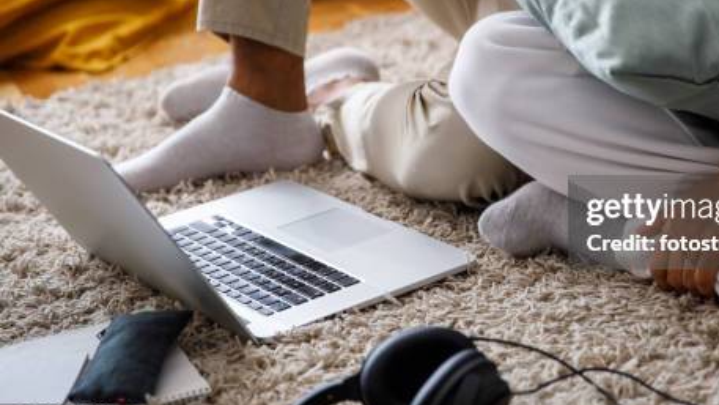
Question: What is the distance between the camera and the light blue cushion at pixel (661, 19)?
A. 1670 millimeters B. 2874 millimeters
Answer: A. 1670 millimeters

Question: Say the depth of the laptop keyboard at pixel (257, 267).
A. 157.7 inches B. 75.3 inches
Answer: B. 75.3 inches

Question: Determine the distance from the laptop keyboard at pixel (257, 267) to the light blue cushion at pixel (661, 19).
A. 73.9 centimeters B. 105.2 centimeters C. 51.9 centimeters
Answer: C. 51.9 centimeters

